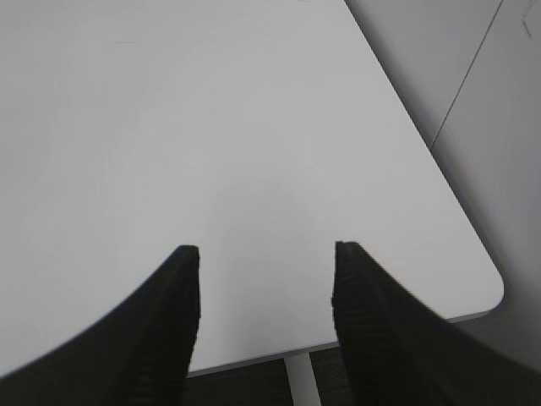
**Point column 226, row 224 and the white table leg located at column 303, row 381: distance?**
0.785 meters.

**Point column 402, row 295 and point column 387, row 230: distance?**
0.319 meters.

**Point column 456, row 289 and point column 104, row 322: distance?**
0.351 meters.

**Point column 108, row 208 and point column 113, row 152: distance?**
0.068 meters.

